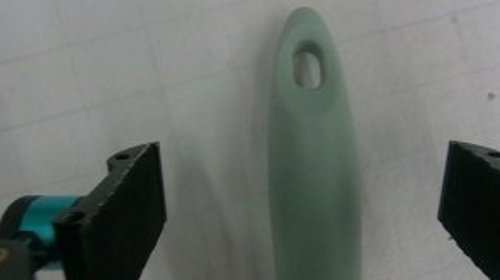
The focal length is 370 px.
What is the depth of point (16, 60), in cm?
11.0
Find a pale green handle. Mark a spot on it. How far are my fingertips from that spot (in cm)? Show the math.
Where the fingertips would meet: at (292, 170), depth ≈ 11.2 cm
Pale green handle: at (312, 140), depth ≈ 10.0 cm
Ahead = object depth - fingertip depth = 10.0 - 11.2 = -1.2 cm
Right of the fingertips ≈ 0.4 cm
Down from the fingertips ≈ -0.9 cm
Straight-line distance = sqrt(ahead^2 + right^2 + down^2) = sqrt((-1.2)^2 + 0.4^2 + (-0.9)^2) = 1.6 cm
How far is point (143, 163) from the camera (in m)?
0.08
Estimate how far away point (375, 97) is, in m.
0.11
